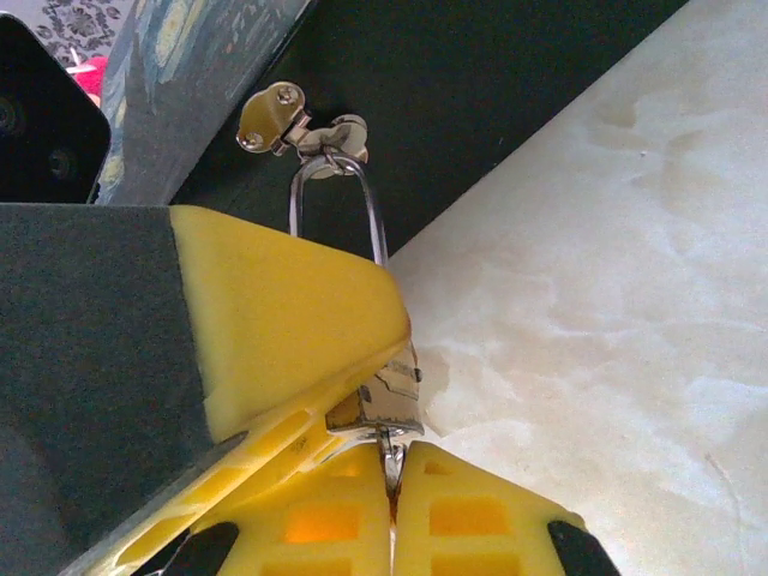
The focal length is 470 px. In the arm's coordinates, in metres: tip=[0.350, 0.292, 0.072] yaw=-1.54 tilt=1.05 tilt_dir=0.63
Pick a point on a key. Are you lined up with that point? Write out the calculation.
Key: pixel (389, 447)
Going straight down, the gripper lands at: (387, 471)
Offset right in the image ≈ 0.007 m
Offset up in the image ≈ 0.004 m
Image right, in the arm's axes = (cos(yaw), sin(yaw)) = (cos(-1.54), sin(-1.54)) = (0.031, -1.000)
Image up, in the arm's axes = (-sin(yaw), cos(yaw)) = (1.000, 0.031)
Move = offset right × image right + offset up × image up = 0.007 × (0.031, -1.000) + 0.004 × (1.000, 0.031) = (0.004, -0.007) m
New position = tip + move = (0.350, 0.292) + (0.004, -0.007) = (0.354, 0.285) m
Distance to move = √(0.004² + (-0.007)²) = 0.008 m
Lined up (within 0.02 m)? 0.008 < 0.02, so yes
